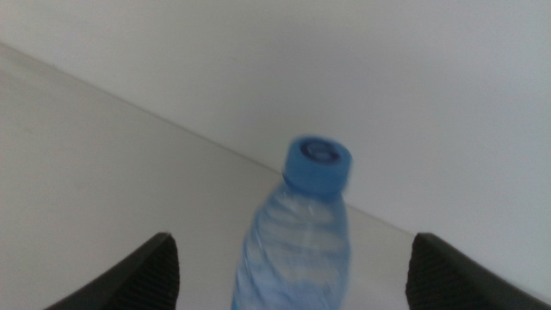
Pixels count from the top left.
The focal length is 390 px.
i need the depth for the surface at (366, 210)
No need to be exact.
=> 407 millimetres
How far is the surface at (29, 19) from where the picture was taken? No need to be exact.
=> 535 millimetres
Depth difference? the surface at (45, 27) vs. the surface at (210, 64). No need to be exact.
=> 107 millimetres
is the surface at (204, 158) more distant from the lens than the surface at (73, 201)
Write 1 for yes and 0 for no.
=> 1
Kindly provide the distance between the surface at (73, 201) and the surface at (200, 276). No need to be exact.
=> 143 millimetres
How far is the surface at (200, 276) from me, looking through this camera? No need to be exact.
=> 314 millimetres
